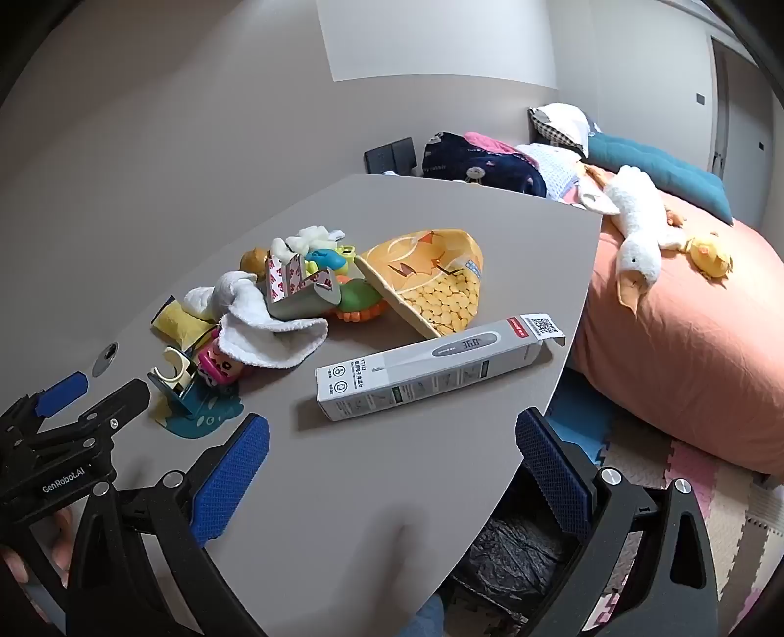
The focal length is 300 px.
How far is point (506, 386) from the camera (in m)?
0.185
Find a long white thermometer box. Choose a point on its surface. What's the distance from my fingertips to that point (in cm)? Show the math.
Where the fingertips would meet: pixel (394, 412), depth ~ 12.9 cm
Long white thermometer box: pixel (431, 365), depth ~ 17.5 cm
Forward = object depth - fingertip depth = 17.5 - 12.9 = 4.6 cm
Right of the fingertips ~ 2.2 cm
Down from the fingertips ~ -1.5 cm
Straight-line distance = sqrt(forward**2 + right**2 + down**2) = sqrt(4.6**2 + 2.2**2 + (-1.5)**2) = 5.3 cm
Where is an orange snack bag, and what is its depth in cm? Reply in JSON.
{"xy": [436, 284], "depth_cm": 22.2}
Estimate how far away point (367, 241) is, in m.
0.347
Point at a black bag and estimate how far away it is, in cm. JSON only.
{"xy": [520, 554], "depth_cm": 58.2}
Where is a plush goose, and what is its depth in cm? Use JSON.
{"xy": [637, 235], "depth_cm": 61.8}
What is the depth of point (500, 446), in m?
0.158
